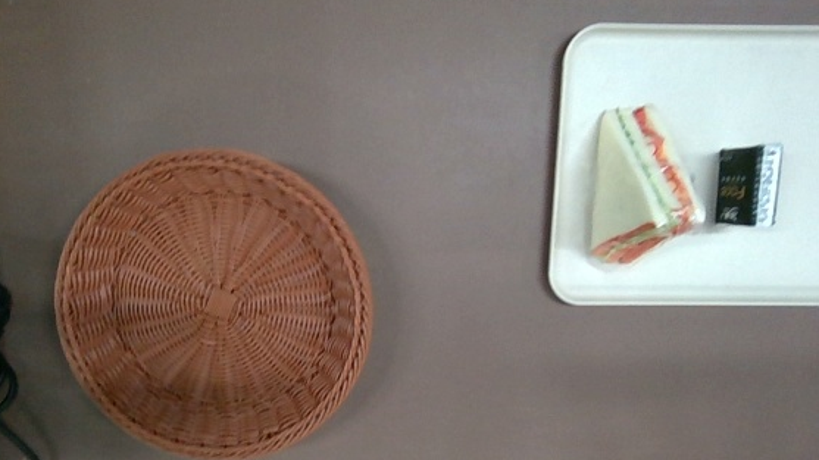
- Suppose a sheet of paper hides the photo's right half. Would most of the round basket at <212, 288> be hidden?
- No
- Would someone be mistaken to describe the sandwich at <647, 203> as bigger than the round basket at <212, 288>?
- Yes
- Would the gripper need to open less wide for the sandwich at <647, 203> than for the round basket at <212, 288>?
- Yes
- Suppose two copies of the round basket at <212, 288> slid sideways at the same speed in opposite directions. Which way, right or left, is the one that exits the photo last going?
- Right
